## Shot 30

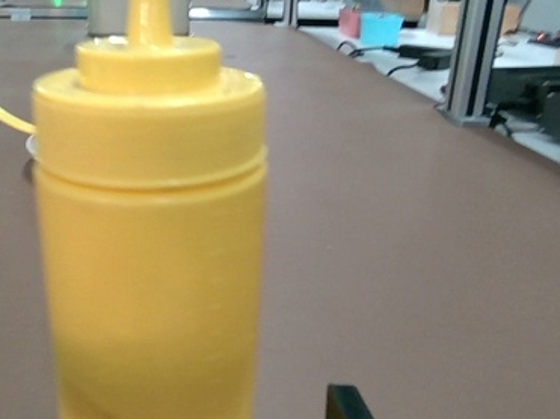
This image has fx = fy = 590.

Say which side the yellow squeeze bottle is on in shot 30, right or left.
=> left
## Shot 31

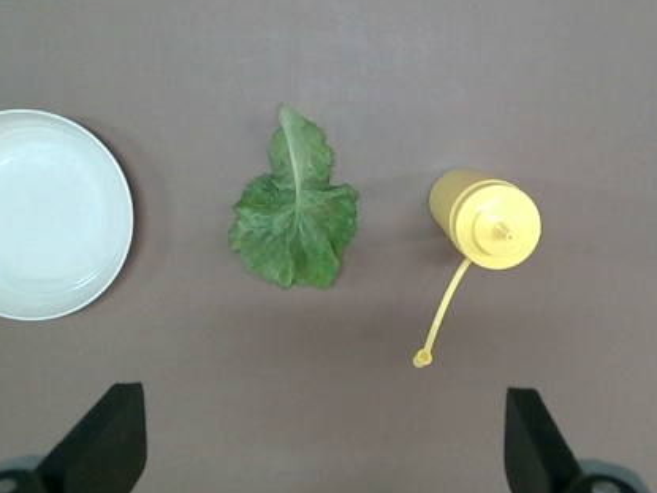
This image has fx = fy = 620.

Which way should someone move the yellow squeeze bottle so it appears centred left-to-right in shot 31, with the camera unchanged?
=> left
